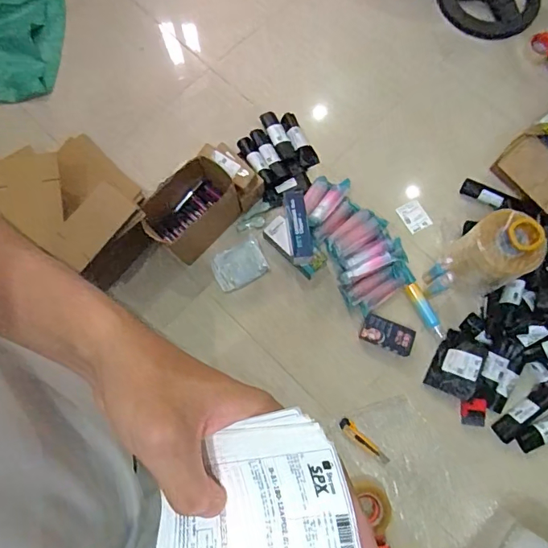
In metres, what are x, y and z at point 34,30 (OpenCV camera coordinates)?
(-0.905, -0.921, 1.731)

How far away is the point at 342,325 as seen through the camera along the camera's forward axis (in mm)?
1474

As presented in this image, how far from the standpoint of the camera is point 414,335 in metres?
1.418

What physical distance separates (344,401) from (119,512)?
3.750 ft

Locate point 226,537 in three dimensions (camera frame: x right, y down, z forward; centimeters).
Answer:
(-2.5, 14.1, 24.5)

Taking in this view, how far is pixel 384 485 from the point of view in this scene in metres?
1.367

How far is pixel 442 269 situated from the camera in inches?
55.50

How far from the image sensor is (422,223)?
1546 mm

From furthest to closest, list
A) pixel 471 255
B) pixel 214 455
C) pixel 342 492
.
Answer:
1. pixel 471 255
2. pixel 214 455
3. pixel 342 492

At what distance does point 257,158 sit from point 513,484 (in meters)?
1.289

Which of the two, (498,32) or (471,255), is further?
(498,32)

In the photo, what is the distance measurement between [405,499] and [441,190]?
103.0cm

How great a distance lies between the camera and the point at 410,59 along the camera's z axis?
1.785 meters

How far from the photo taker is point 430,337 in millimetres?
1444

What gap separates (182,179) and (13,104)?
759 millimetres

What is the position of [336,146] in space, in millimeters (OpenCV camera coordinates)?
(233, -472, 1695)

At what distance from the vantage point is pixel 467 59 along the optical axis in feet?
5.696

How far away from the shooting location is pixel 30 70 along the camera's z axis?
1.716 meters

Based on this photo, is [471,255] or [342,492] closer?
[342,492]

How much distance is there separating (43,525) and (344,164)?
5.011 feet

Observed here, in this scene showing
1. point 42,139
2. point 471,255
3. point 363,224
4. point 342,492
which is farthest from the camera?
point 42,139

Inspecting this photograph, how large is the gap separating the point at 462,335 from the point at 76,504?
4.362ft

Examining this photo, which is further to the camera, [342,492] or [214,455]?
[214,455]
